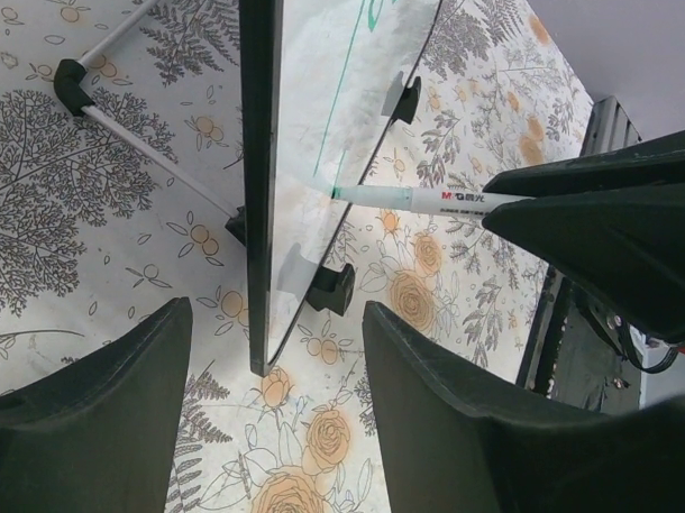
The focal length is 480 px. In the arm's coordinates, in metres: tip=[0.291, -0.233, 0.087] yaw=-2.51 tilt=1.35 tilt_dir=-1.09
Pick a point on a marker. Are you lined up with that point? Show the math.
Marker: pixel (414, 198)
Going straight down, the gripper lands at: (273, 312)
Gap right in the image: about 0.048 m
Gap up in the image: about 0.048 m
Image right, in the arm's axes = (cos(yaw), sin(yaw)) = (cos(-2.51), sin(-2.51)) = (-0.807, -0.590)
Image up, in the arm's axes = (-sin(yaw), cos(yaw)) = (0.590, -0.807)
Move = gap right * image right + gap up * image up = 0.048 * (-0.807, -0.590) + 0.048 * (0.590, -0.807) = (-0.010, -0.067) m
Goal = tip + move = (0.291, -0.233) + (-0.010, -0.067) = (0.281, -0.300) m
Distance to move = sqrt((-0.010)^2 + (-0.067)^2) = 0.068 m
Lined up (within 0.02 m)? 0.068 >= 0.02, so no
